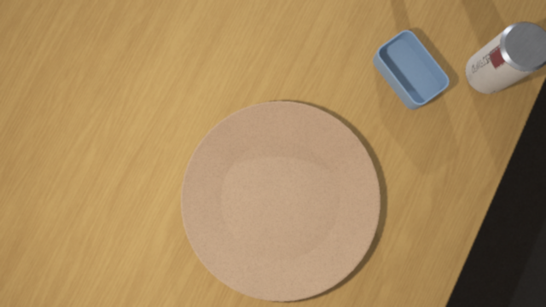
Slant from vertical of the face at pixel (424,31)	90 degrees
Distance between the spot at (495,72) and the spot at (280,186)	33 centimeters
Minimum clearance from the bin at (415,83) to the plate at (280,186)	9 centimeters
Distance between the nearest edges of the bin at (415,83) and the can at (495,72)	4 centimeters
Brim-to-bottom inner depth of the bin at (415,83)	3 centimeters
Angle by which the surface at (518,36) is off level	0 degrees
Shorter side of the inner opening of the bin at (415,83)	6 centimeters
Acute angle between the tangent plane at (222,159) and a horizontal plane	25 degrees
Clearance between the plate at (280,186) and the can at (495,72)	19 centimeters
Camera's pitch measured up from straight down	7 degrees
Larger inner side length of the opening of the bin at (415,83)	10 centimeters
